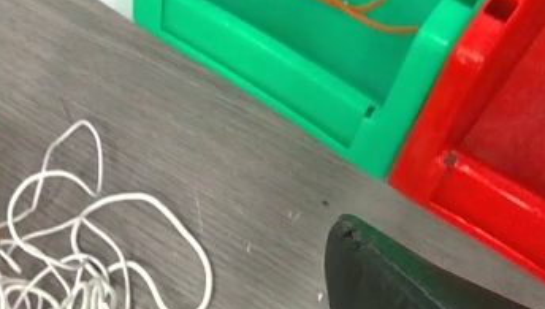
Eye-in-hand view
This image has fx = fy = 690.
1. The green plastic bin at (251,59) — depth?
25.6 centimetres
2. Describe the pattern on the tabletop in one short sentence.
The tabletop has a grayish-brown wood-grain pattern with fine streaks.
3. For this image, is pixel (457,208) less than 60 centimetres away from the camera? Answer yes or no.
yes
4. Order pixel (539,235) and pixel (137,271) by distance to the camera: which is closest?
pixel (539,235)
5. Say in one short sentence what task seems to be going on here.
It looks like cords or strings are being sorted into colored bins.
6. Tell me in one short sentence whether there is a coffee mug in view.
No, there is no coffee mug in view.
